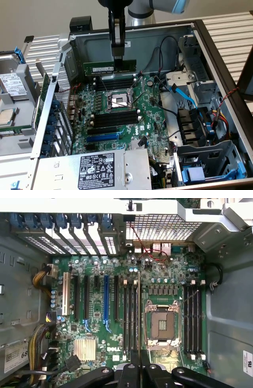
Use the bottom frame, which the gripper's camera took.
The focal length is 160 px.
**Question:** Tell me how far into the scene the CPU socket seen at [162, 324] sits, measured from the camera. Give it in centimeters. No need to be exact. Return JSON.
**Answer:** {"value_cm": 32}

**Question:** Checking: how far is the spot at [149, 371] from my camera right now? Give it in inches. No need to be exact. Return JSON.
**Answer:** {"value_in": 4}

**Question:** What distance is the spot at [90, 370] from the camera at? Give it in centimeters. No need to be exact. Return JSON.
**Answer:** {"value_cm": 32}

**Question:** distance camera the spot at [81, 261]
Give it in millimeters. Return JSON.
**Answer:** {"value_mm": 328}

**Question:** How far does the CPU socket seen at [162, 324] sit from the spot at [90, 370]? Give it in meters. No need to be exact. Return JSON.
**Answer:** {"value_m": 0.18}

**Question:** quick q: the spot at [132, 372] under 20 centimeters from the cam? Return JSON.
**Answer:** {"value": true}

